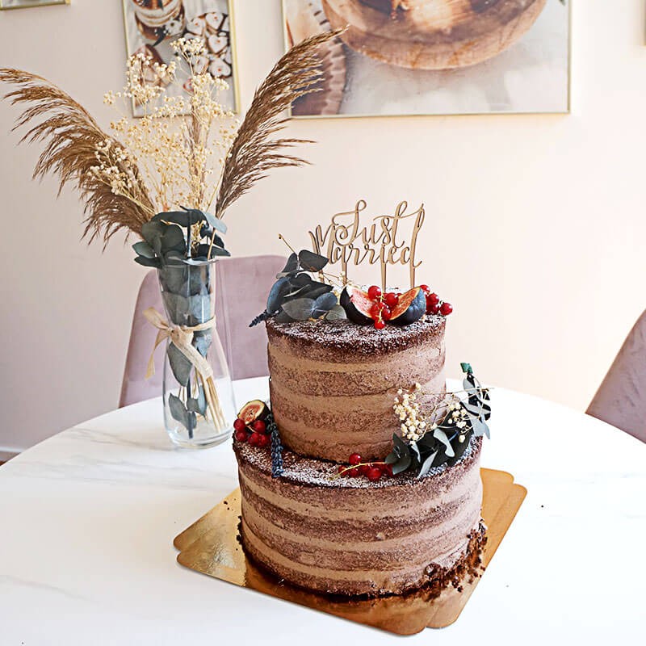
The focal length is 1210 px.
Give me the range from the camera to the eucalyptus sprig seen at x=446, y=431. In millimeters, please.
1032 mm

the depth at the glass vase seen at x=195, y=359, in millimeters?
1248 mm

Which of these two is further from the camera: the spot at x=211, y=247, the two-tier naked cake seen at x=360, y=445?
the spot at x=211, y=247

What is the distance between the camera and the spot at x=568, y=418, in millimeters?
1311 mm

Along the viewing direction, how far away is the 'just married' text topper seen at x=371, y=239, in millimeters?
1125 mm

The spot at x=307, y=325 is how far from the camera, in millimeters?
1068 mm

